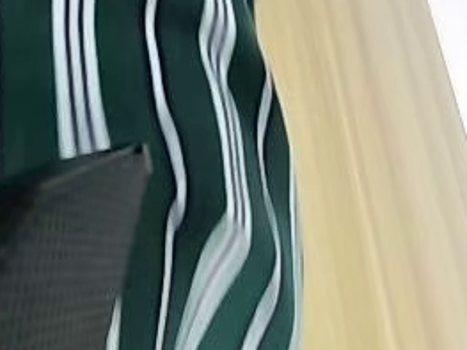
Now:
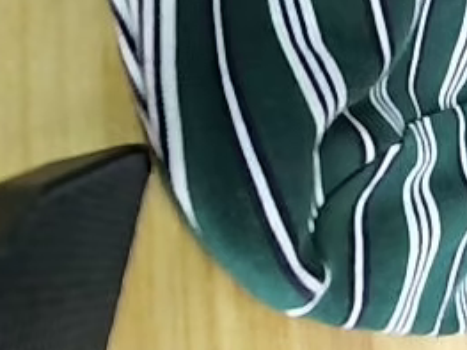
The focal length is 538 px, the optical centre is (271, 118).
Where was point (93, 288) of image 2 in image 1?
on the gripper
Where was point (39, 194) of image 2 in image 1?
on the gripper
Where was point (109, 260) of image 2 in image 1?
on the gripper
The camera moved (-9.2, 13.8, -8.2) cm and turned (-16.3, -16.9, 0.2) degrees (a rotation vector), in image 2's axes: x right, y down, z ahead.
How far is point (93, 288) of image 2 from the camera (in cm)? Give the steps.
In image 1: it moves with the camera, so can't triangulate
Depth by eye ≈ 8.2 cm
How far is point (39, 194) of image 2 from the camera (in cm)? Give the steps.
In image 1: it moves with the camera, so can't triangulate
Depth by eye ≈ 6.8 cm
